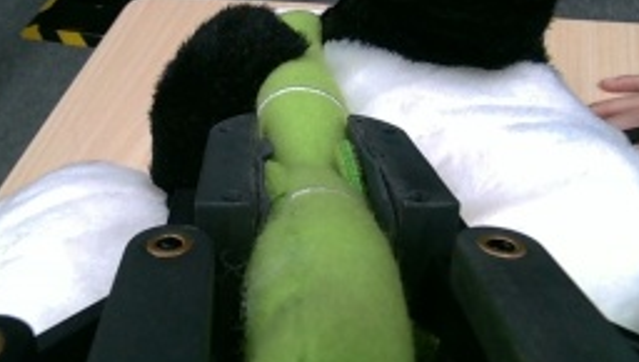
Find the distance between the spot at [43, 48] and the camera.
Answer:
157.4 cm
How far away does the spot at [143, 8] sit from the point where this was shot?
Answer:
57.5 cm
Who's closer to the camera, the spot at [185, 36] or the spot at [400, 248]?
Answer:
the spot at [400, 248]
